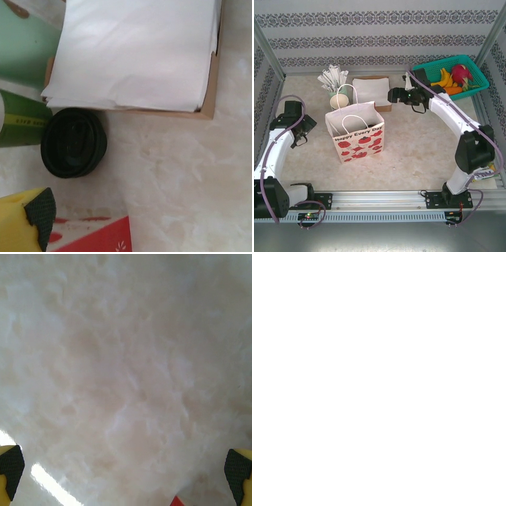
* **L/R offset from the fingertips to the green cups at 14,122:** 17 cm left.
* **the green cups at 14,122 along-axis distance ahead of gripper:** 18 cm.
